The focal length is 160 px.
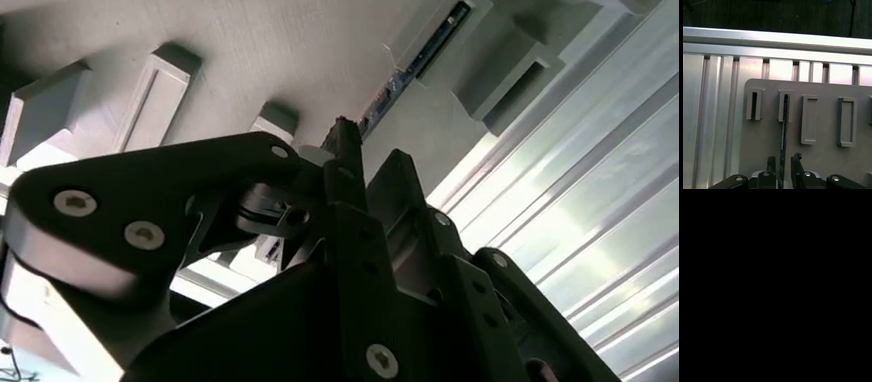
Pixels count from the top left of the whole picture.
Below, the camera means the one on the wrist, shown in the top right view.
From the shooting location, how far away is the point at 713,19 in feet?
3.531

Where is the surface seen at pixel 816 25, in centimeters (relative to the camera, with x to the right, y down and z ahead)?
(26.7, -48.0, 108.6)

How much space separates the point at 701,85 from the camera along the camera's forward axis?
0.202m

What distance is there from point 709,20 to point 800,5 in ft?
2.123

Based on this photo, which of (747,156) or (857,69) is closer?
(747,156)

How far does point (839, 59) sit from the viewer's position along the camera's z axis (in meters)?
0.210

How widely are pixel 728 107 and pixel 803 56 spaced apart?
0.119m

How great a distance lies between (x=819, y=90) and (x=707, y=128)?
152mm

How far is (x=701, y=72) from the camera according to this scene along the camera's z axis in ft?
0.664

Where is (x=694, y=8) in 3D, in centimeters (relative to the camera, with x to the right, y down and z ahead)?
(-58.7, -61.2, 108.3)

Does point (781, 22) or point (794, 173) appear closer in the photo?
point (794, 173)

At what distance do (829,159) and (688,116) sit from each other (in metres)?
0.188

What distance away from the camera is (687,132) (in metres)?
0.196

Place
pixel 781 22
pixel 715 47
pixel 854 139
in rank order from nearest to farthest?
1. pixel 854 139
2. pixel 715 47
3. pixel 781 22

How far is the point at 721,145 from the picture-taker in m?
0.197

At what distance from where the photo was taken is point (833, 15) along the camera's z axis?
1.097 metres

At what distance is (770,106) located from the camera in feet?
0.644
